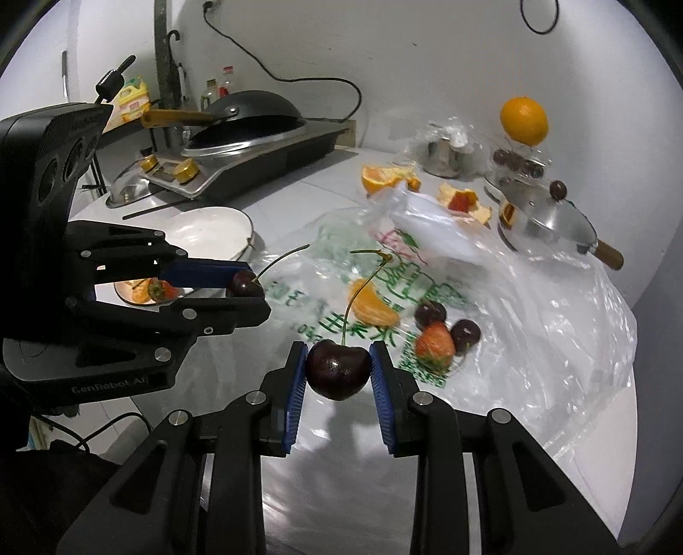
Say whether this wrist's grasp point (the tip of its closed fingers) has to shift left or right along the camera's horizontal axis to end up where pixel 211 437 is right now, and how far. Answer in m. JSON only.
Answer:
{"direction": "left", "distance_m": 0.039}

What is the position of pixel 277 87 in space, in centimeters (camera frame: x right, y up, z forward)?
(-18.3, 58.1, 62.8)

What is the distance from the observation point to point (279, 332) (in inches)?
8.62

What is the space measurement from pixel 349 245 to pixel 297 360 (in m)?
0.167

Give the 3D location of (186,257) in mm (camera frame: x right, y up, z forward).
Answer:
(-92, 13, 141)

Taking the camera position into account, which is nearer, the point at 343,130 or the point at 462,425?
the point at 462,425

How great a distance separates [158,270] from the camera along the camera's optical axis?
0.436 feet

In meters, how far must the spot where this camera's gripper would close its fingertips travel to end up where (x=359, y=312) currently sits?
0.095

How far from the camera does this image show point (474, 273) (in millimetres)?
201

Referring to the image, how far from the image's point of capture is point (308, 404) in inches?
6.80

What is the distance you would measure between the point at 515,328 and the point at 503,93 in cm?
53.3

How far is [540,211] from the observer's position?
0.854 ft

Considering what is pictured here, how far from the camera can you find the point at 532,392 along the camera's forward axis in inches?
5.72

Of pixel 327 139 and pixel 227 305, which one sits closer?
pixel 227 305

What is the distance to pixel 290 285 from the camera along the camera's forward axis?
0.261 metres

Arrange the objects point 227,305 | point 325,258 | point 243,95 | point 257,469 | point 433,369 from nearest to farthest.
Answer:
point 257,469 < point 227,305 < point 433,369 < point 325,258 < point 243,95

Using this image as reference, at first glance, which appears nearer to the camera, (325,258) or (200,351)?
(200,351)

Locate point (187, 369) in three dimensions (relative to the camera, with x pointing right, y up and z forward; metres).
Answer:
(-0.125, -0.075, 0.184)

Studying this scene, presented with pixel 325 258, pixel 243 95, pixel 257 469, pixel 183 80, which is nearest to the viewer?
pixel 257 469

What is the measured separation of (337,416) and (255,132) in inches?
19.09

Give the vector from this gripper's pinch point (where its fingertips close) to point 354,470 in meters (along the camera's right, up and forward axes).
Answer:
(0.010, -0.086, 0.007)

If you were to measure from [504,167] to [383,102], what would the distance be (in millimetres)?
338

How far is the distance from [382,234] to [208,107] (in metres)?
0.569

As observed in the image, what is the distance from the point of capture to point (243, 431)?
2.45 inches

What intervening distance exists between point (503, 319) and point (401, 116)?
1.848 feet

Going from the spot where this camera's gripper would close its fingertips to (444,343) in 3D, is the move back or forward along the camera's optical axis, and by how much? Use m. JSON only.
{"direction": "forward", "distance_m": 0.047}

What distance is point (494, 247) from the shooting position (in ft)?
0.533
